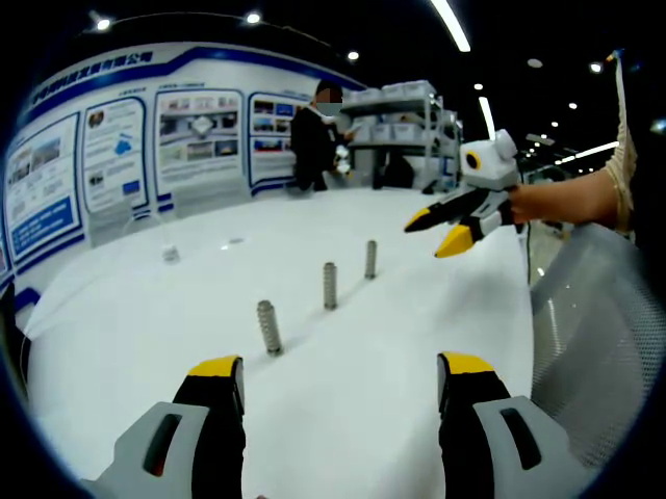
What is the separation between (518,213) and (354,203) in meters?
0.79

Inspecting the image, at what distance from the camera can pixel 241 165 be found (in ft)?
6.66

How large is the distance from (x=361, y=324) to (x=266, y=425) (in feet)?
0.49

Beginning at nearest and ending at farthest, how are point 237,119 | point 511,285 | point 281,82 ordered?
point 511,285 < point 237,119 < point 281,82

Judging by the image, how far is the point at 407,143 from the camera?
7.339ft

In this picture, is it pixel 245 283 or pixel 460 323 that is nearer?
pixel 460 323

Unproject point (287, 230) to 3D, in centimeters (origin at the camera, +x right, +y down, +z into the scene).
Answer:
(-12.9, -6.6, 57.7)

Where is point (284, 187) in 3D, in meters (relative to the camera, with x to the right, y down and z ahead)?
(-0.267, -0.349, 1.085)

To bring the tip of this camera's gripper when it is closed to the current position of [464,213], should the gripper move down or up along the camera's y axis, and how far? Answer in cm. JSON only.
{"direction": "up", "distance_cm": 11.7}

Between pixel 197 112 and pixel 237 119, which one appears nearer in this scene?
pixel 197 112

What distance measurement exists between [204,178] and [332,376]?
2.22 meters

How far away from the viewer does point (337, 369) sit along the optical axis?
0.18 m

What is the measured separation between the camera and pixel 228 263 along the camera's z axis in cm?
38.6

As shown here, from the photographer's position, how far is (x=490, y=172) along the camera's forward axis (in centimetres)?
21.4

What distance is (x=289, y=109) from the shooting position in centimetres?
220.0

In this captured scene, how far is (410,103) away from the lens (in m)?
2.01

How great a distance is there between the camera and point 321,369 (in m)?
0.18

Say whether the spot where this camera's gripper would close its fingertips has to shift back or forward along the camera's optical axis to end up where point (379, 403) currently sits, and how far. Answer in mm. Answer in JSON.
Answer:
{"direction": "forward", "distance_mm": 28}

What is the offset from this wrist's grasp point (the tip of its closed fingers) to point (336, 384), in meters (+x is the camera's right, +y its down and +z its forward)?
(-0.003, 0.051, 0.048)

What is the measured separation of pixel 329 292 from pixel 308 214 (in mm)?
539

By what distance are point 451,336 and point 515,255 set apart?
1.264 feet

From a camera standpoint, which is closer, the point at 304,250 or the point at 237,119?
the point at 304,250

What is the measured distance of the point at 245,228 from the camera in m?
0.61

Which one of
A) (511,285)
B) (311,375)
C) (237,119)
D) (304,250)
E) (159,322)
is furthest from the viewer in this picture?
(237,119)

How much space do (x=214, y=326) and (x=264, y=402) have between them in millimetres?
123

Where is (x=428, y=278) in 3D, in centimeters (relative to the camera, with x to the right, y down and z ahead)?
(14.7, 3.7, 33.1)

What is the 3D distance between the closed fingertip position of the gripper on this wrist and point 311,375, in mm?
78
